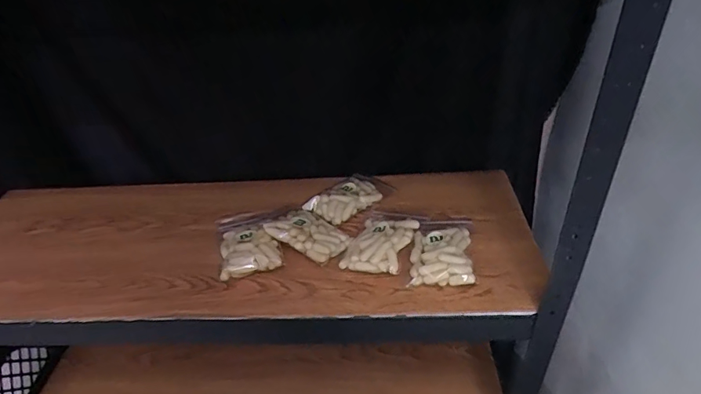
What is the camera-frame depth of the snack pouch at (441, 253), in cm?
61.0
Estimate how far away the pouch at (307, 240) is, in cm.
64.2
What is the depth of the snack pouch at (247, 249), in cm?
64.9
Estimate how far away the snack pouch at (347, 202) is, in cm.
71.1
